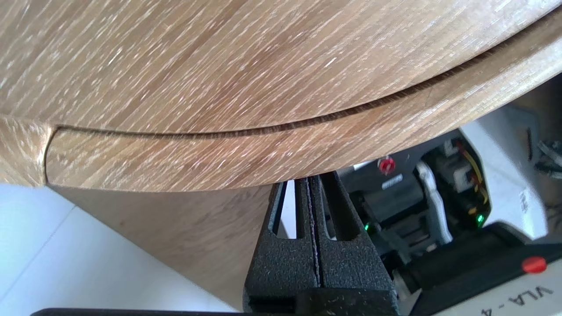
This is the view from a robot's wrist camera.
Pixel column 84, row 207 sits 840mm from the camera.
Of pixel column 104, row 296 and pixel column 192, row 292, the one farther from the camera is pixel column 192, row 292.
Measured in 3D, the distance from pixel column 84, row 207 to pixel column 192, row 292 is 507mm.
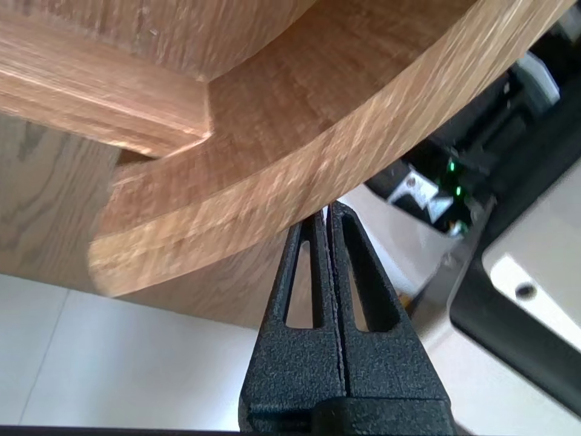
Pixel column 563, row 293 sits 171mm from the camera.
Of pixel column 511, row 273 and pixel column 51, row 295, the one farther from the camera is pixel column 51, row 295.
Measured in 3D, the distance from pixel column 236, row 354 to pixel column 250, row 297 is 156mm.
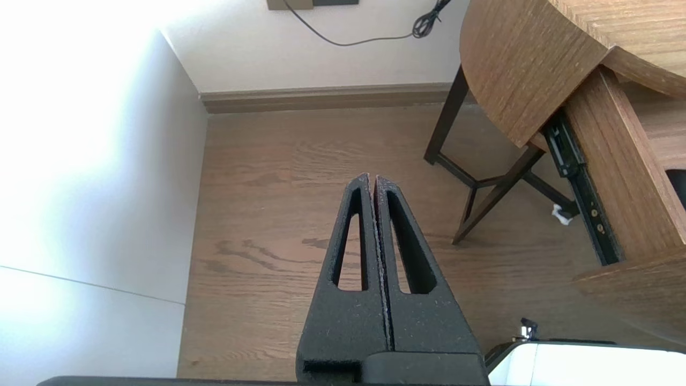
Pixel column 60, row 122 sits 477mm from the camera.
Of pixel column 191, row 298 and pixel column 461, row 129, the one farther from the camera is pixel column 461, row 129.
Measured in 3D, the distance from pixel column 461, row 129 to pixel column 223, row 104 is 696mm.
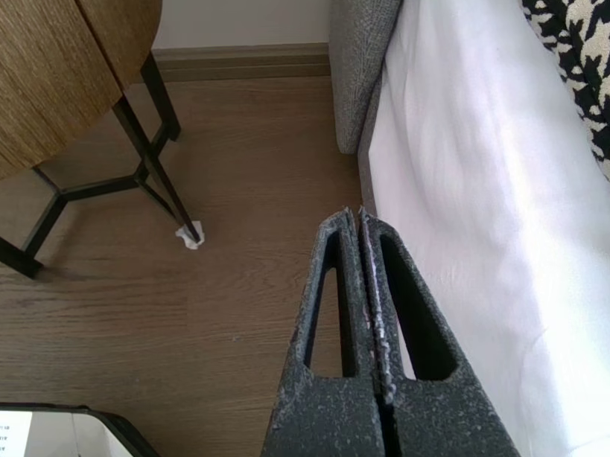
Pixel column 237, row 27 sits 996mm from the camera.
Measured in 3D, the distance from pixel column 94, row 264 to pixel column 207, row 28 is 523mm.
